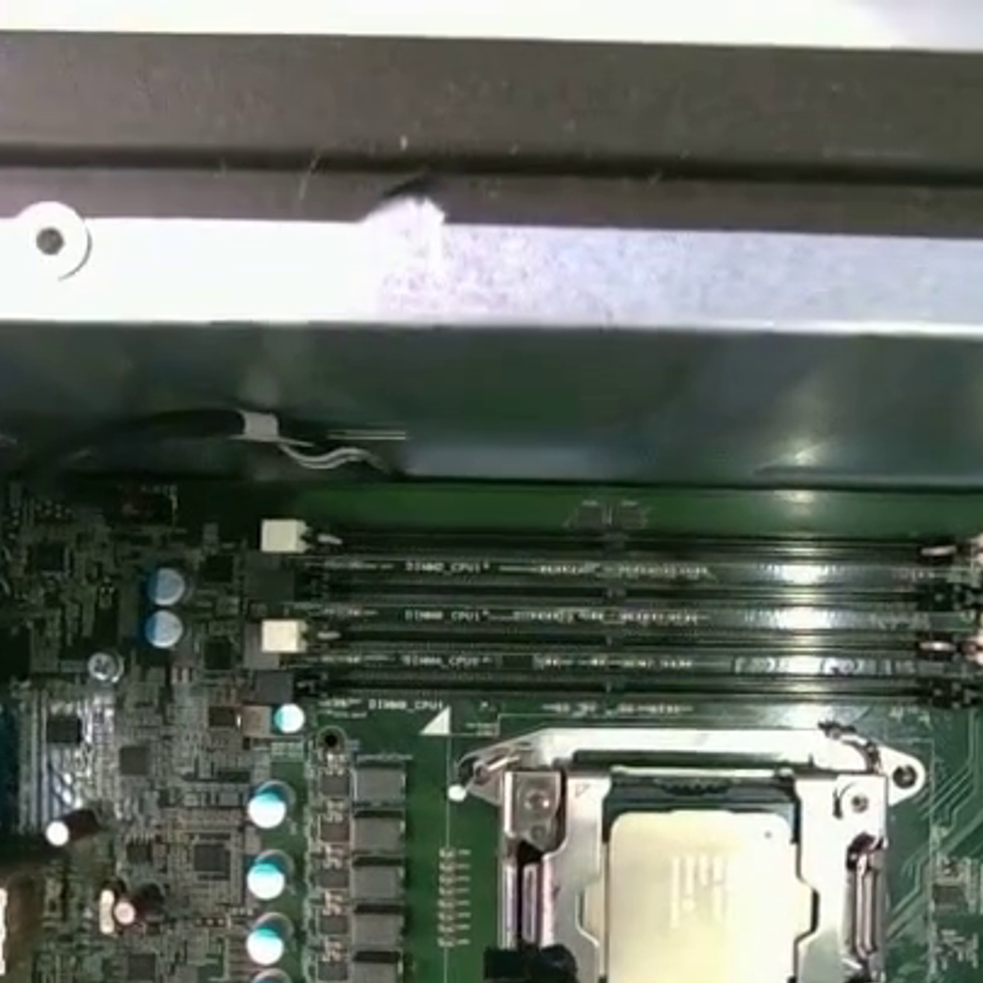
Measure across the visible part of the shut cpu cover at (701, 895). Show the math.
True size ≈ 8.2 cm
Edges: (500, 893), (881, 897)
Apparent size = √((881 − 500)² + (897 − 893)²) = 381 px
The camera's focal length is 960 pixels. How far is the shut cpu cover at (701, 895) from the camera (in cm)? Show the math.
Depth = focal length × true size ÷ apparent size = 960 × 8.2 ÷ 381 = 20.7 cm
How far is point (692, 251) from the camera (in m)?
0.06
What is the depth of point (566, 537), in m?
0.21
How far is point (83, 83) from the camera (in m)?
0.06
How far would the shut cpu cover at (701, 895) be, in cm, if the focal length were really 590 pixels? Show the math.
Depth = focal length × true size ÷ apparent size = 590 × 8.2 ÷ 381 = 12.7 cm
